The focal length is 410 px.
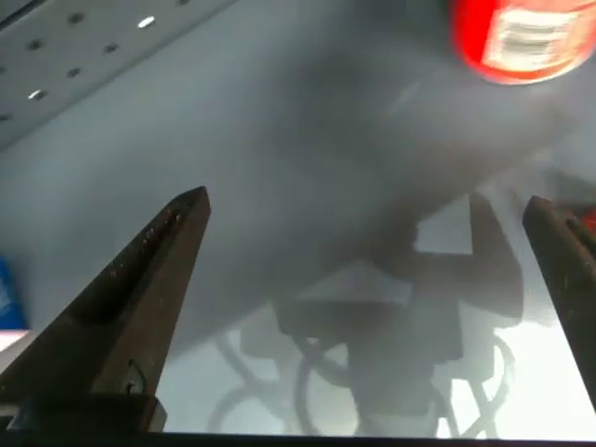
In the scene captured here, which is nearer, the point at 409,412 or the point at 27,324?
the point at 409,412

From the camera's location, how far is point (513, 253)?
0.165m

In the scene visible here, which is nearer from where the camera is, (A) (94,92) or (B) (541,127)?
(B) (541,127)

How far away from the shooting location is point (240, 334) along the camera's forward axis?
18.8 centimetres

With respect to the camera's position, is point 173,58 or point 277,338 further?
point 173,58

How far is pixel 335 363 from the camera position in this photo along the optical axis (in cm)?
17.4

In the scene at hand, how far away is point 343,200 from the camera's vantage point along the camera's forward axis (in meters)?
0.188

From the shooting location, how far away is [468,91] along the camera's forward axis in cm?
18.4

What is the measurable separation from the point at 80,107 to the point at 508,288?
0.240m

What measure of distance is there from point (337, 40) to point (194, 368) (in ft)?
0.575

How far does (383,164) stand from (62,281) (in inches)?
6.80

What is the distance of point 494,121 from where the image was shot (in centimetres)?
17.8

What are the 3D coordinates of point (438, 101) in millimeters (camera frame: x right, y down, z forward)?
(67, -58, 187)

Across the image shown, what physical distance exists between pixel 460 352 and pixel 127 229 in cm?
17.0

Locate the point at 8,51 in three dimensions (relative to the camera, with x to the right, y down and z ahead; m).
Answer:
(-0.138, -0.082, 0.204)

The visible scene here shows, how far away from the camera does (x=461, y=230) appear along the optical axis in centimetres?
17.3

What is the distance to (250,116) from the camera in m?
0.209

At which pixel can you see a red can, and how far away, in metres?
(533, 36), 0.150 metres
